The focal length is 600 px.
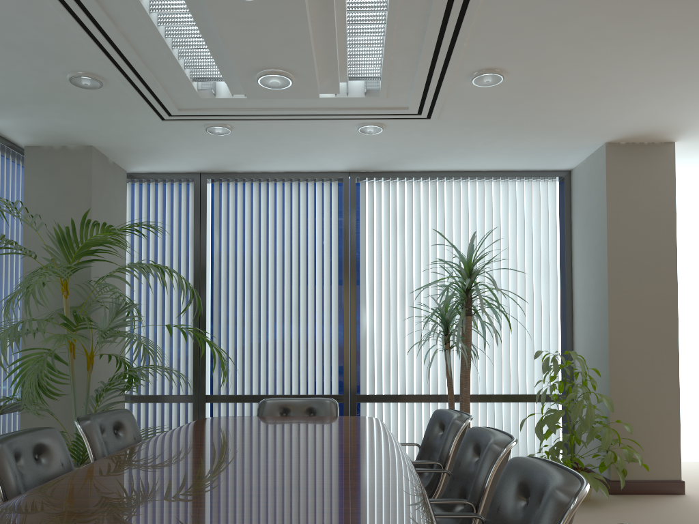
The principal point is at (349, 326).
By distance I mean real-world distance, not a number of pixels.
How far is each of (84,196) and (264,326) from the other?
6.73 feet

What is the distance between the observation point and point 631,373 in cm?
518

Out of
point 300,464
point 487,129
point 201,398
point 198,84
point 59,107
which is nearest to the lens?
point 300,464

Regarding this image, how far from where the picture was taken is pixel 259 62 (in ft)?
11.0

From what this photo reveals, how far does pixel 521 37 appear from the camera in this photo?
3438 mm

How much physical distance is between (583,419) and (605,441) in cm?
24

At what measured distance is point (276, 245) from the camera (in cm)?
623

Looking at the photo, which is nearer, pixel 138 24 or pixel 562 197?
pixel 138 24

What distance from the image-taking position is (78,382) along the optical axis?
206 inches

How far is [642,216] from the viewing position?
5218 millimetres

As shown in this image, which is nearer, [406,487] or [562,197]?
[406,487]

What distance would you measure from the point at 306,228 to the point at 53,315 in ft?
8.32

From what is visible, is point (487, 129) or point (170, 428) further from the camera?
point (170, 428)

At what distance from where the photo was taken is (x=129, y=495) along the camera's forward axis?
2155 millimetres

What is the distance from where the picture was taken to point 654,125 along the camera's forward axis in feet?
15.9

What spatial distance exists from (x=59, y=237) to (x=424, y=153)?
3.17 meters

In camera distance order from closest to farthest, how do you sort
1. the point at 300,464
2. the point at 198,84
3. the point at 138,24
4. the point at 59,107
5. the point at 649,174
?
the point at 300,464, the point at 138,24, the point at 198,84, the point at 59,107, the point at 649,174

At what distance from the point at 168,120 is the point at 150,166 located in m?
1.34

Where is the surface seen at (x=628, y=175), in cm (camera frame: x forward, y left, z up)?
(523, -242, 131)

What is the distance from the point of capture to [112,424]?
3875 millimetres

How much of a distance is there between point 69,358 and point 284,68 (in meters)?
2.47

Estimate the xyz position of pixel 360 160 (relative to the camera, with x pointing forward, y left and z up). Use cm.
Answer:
(574, -10, 158)

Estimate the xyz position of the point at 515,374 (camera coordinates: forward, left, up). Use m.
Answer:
(6.13, -1.69, -0.49)
